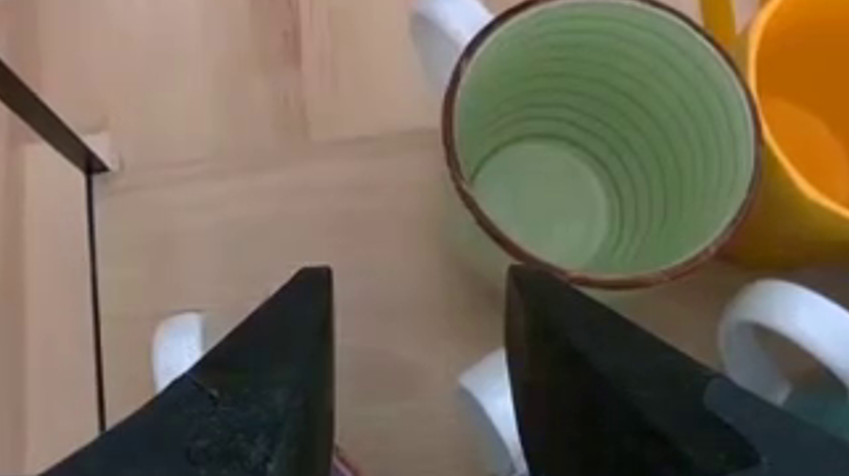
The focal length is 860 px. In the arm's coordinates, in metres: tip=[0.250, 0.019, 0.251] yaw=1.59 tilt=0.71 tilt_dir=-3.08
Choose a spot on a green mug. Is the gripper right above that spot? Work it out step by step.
Green mug: at (599, 141)
Going straight down, the gripper lands at: (399, 408)
Gap right in the picture ≈ 0.076 m
Gap up in the picture ≈ 0.094 m
Picture right, in the arm's axes = (cos(yaw), sin(yaw)) = (cos(1.59), sin(1.59)) = (-0.019, 1.000)
Picture up, in the arm's axes = (-sin(yaw), cos(yaw)) = (-1.000, -0.019)
Move = gap right × picture right + gap up × picture up = 0.076 × (-0.019, 1.000) + 0.094 × (-1.000, -0.019) = (-0.095, 0.074) m
Target = tip + move = (0.250, 0.019) + (-0.095, 0.074) = (0.155, 0.093) m
Length of the move = √((-0.095)² + 0.074²) = 0.120 m
Lined up (within 0.02 m)? 0.120 ≥ 0.02, so no
